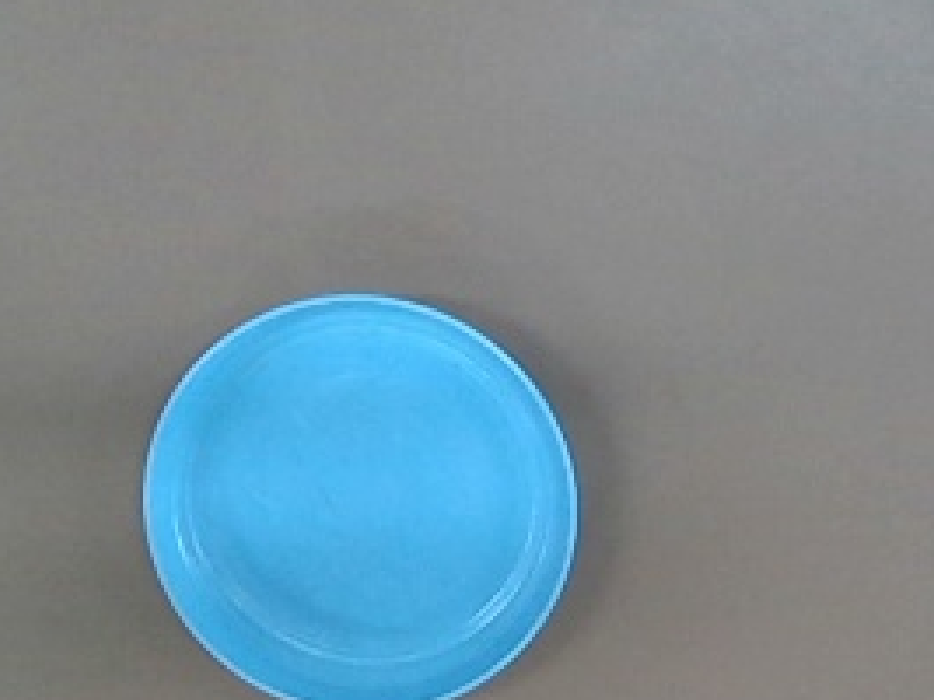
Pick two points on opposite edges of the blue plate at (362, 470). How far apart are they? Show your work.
True span ≈ 19.7 cm
Opposite edges: (145, 505), (575, 505)
Span in the image = 575 - 145 = 430 px
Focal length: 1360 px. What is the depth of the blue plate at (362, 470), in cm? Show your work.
Depth = focal length × true span / span in the image = 1360 × 19.7 / 430 = 62.3 cm
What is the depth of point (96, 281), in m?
0.630
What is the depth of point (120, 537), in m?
0.648
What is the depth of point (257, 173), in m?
0.622
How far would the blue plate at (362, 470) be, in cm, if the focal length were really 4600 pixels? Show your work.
Depth = focal length × true span / span in the image = 4600 × 19.7 / 430 = 210.7 cm
